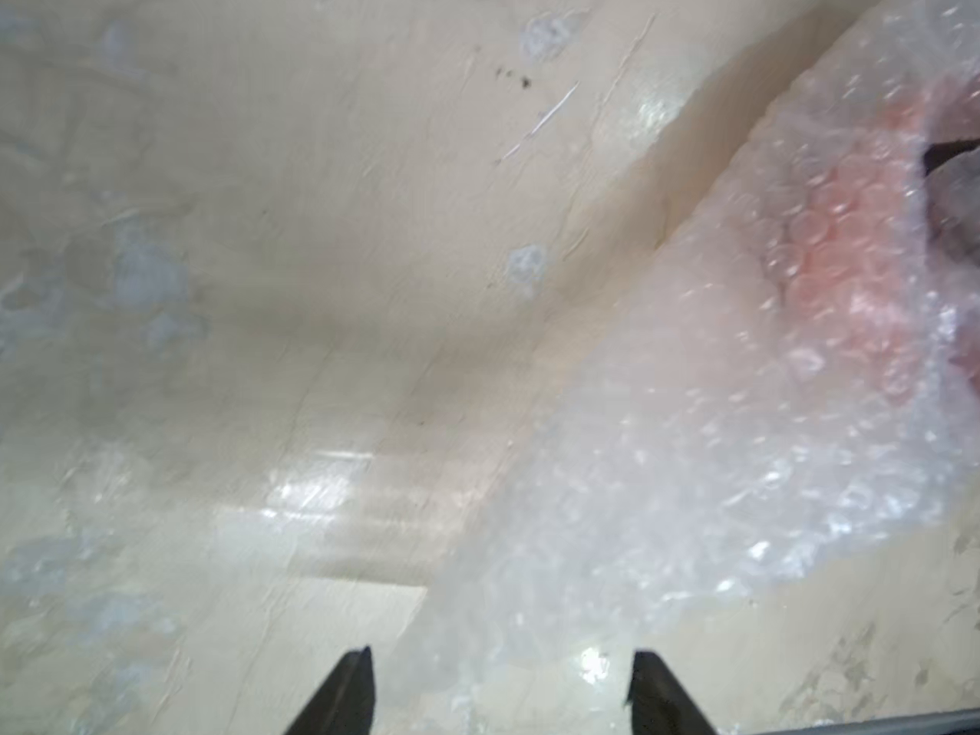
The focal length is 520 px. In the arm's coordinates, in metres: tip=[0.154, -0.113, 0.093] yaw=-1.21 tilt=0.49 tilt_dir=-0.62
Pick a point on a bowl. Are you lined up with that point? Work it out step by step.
Bowl: at (833, 238)
Going straight down, the gripper lands at: (409, 459)
Error right in the image ≈ 0.116 m
Error up in the image ≈ 0.066 m
Image right, in the arm's axes = (cos(yaw), sin(yaw)) = (cos(-1.21), sin(-1.21)) = (0.353, -0.936)
Image up, in the arm's axes = (-sin(yaw), cos(yaw)) = (0.936, 0.353)
Move = error right × image right + error up × image up = 0.116 × (0.353, -0.936) + 0.066 × (0.936, 0.353) = (0.103, -0.085) m
Target = tip + move = (0.154, -0.113) + (0.103, -0.085) = (0.257, -0.198) m
Distance to move = √(0.103² + (-0.085)²) = 0.134 m
Lined up (within 0.02 m)? 0.134 ≥ 0.02, so no
